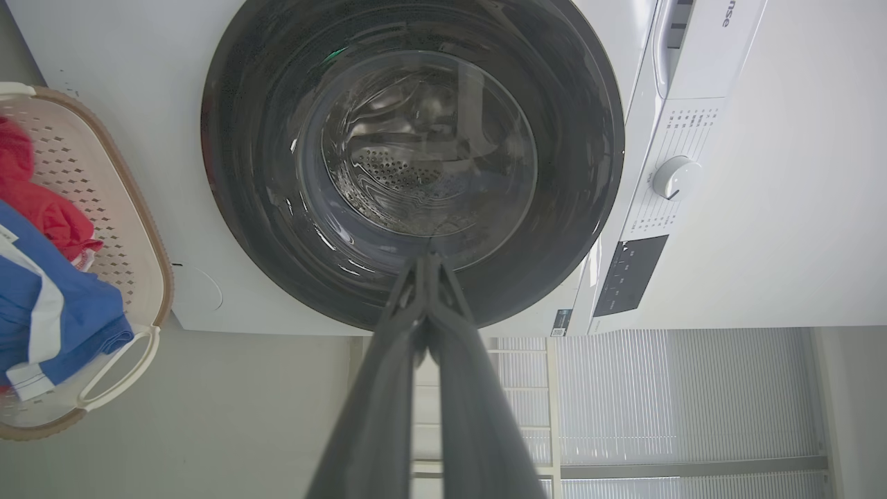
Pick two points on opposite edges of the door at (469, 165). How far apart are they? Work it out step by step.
True span ≈ 49.4 cm
Endpoints: (204, 165), (621, 165)
Span in the image = 621 - 204 = 417 px
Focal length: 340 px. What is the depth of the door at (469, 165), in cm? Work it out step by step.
Depth = focal length * true span / span in the image = 340 * 49.4 / 417 = 40.3 cm
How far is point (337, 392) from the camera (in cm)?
148.8
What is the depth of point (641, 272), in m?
0.538
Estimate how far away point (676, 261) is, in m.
0.541
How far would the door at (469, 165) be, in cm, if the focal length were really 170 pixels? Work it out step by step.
Depth = focal length * true span / span in the image = 170 * 49.4 / 417 = 20.1 cm
